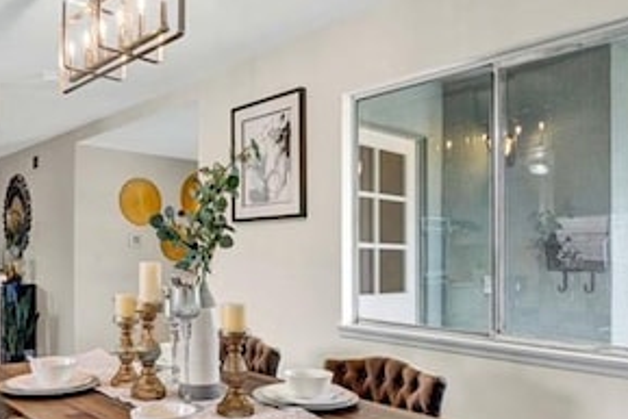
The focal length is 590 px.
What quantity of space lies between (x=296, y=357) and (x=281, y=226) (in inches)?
30.6

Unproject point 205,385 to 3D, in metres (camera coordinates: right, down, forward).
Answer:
(-0.35, 0.56, 1.80)

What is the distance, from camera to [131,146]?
6162mm

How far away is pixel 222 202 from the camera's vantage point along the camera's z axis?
1.71 metres

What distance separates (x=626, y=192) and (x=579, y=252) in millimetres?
286

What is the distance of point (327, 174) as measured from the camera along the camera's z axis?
10.9 ft

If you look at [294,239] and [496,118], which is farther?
[294,239]

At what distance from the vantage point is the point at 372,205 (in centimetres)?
335

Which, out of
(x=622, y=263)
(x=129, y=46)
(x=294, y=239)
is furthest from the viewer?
(x=294, y=239)

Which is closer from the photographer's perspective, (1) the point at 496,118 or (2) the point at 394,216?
(1) the point at 496,118

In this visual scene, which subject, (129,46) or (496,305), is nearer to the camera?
(129,46)

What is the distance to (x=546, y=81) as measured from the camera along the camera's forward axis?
2.71m

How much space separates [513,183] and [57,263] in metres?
5.02

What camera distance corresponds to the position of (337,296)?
3229 mm

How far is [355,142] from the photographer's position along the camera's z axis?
3322 mm

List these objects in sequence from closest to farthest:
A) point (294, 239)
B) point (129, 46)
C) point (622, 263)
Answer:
point (129, 46) → point (622, 263) → point (294, 239)

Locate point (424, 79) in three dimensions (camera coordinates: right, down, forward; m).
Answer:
(0.51, -0.62, 3.01)

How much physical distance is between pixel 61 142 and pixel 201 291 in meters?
5.12

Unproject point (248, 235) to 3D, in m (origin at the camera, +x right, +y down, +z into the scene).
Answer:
(-0.44, 0.18, 3.72)

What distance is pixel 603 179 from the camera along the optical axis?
255 centimetres

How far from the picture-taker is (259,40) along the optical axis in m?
3.51

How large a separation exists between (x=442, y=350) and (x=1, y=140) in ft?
17.7

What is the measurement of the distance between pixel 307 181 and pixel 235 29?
94 centimetres
